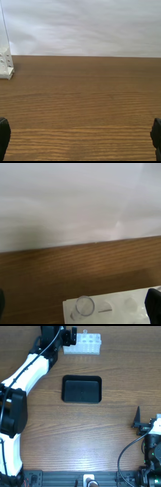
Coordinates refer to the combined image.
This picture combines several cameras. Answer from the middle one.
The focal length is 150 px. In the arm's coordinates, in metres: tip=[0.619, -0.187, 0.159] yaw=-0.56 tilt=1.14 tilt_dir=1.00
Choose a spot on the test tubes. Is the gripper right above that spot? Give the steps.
Test tubes: at (85, 305)
Where the gripper would land: (71, 320)
Offset right in the image ≈ 0.014 m
Offset up in the image ≈ 0.015 m
Image right, in the arm's axes = (cos(yaw), sin(yaw)) = (cos(-0.56), sin(-0.56)) = (0.847, -0.531)
Image up, in the arm's axes = (-sin(yaw), cos(yaw)) = (0.531, 0.847)
Move = offset right × image right + offset up × image up = 0.014 × (0.847, -0.531) + 0.015 × (0.531, 0.847) = (0.020, 0.005) m
Target = tip + move = (0.619, -0.187) + (0.020, 0.005) = (0.639, -0.182) m
Length of the move = √(0.020² + 0.005²) = 0.021 m
Lined up (within 0.02 m)? 0.021 ≥ 0.02, so no
